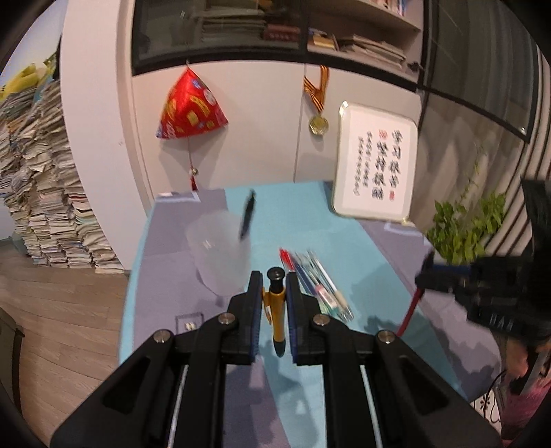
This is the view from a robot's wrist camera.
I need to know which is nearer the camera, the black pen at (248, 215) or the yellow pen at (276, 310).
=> yellow pen
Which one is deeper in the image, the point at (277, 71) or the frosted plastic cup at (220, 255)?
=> point at (277, 71)
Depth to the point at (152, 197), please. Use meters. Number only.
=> 0.672
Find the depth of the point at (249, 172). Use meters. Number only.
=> 0.707
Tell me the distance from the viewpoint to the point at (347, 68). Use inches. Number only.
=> 20.9
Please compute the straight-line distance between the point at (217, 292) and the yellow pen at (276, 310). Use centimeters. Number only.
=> 17.8
